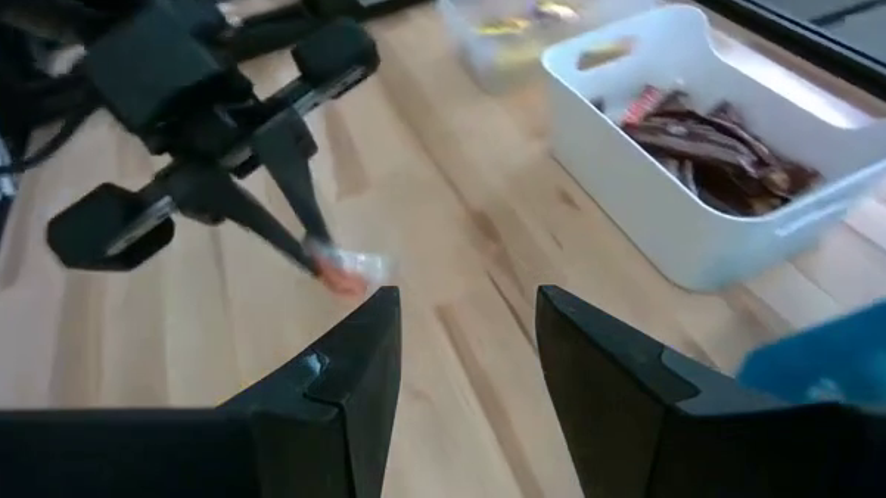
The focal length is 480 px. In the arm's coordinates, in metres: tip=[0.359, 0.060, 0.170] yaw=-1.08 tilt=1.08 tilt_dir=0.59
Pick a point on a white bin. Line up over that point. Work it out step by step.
White bin: pixel (708, 248)
Spot straight below the gripper: (516, 492)
Error right in the image ≈ 0.117 m
Error up in the image ≈ 0.106 m
Image right, in the arm's axes = (cos(yaw), sin(yaw)) = (cos(-1.08), sin(-1.08)) = (0.471, -0.882)
Image up, in the arm's axes = (-sin(yaw), cos(yaw)) = (0.882, 0.471)
Move = error right × image right + error up × image up = 0.117 × (0.471, -0.882) + 0.106 × (0.882, 0.471) = (0.149, -0.053) m
Goal = tip + move = (0.359, 0.060) + (0.149, -0.053) = (0.508, 0.007) m
Length of the move = √(0.149² + (-0.053)²) = 0.158 m
Lined up before the move (within 0.02 m)? 0.158 ≥ 0.02, so no
